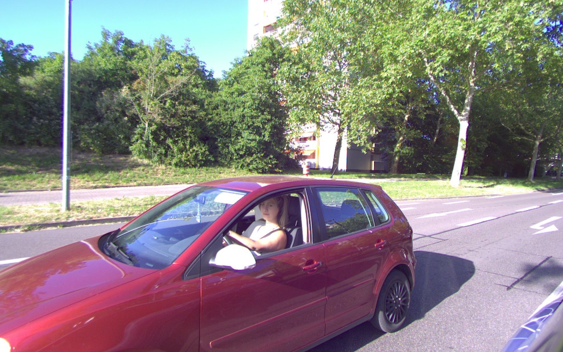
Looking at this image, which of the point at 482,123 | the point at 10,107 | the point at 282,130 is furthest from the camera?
the point at 482,123

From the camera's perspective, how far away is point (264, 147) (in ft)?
76.3

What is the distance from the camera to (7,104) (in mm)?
16697

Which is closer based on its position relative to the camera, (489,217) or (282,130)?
(489,217)

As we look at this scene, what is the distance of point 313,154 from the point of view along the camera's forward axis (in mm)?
50932

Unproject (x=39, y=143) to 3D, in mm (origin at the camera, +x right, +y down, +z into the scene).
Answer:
(-13898, -1817, 17873)

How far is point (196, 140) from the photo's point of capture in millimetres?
20909

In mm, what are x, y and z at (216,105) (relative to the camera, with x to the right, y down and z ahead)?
(-4820, -5013, 22940)

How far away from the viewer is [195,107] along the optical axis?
20.2m

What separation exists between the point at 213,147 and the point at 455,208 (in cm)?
1598

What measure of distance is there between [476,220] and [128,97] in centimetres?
1995

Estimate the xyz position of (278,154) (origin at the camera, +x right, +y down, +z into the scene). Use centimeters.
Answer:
(-24, -160, 2453)

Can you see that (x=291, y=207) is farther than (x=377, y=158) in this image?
No

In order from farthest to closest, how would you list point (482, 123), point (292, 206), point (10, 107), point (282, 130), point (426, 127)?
point (482, 123)
point (426, 127)
point (282, 130)
point (10, 107)
point (292, 206)

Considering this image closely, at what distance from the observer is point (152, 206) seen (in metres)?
2.94

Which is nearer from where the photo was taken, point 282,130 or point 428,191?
point 428,191

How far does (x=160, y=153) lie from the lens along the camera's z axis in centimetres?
1949

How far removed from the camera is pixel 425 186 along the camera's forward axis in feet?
67.0

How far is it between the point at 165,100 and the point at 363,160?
113 feet

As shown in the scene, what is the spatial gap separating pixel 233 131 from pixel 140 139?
20.3 feet

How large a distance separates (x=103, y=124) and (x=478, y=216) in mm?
19878

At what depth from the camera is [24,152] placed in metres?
16.6

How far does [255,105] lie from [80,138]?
11210 mm
